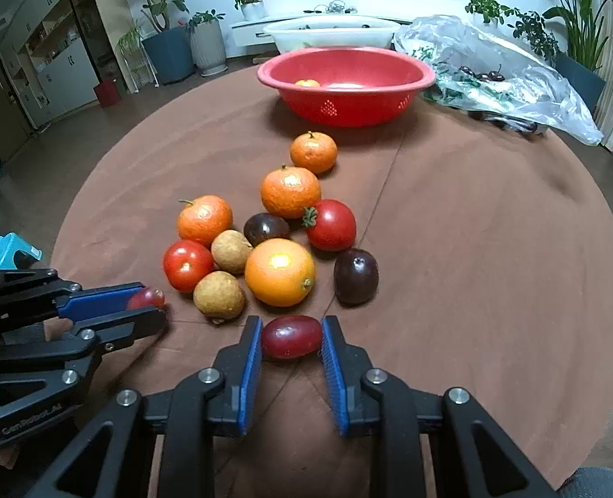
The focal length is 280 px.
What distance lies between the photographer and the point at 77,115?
232.7 centimetres

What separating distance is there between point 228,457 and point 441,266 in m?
0.160

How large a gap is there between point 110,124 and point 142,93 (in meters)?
0.597

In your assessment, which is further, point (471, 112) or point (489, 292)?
point (471, 112)

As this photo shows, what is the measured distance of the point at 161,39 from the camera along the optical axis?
1574mm

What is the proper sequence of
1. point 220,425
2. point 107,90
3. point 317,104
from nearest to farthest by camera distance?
point 220,425 → point 317,104 → point 107,90

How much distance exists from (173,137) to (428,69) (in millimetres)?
315

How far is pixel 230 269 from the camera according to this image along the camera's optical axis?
15.6cm

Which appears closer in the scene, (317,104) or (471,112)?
(317,104)

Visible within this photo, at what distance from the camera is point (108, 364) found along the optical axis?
13.3 centimetres

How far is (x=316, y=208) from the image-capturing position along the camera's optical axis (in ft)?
0.523

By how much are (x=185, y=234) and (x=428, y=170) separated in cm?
19.6

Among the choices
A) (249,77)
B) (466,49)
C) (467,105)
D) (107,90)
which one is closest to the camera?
(467,105)

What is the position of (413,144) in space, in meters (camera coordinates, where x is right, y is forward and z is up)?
(0.103, 0.239, 0.100)

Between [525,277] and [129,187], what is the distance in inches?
14.30

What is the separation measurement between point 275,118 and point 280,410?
0.943ft

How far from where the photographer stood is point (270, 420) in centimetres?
11.4

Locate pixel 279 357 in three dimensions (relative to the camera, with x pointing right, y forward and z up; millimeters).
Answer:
(-11, 114, -47)

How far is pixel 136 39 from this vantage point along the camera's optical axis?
1641 millimetres

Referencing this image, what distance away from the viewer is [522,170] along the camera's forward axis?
0.695ft

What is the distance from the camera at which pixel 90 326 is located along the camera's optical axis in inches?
4.02

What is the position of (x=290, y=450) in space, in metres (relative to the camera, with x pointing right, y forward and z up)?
(-0.006, 0.104, -0.094)

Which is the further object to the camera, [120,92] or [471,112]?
[120,92]
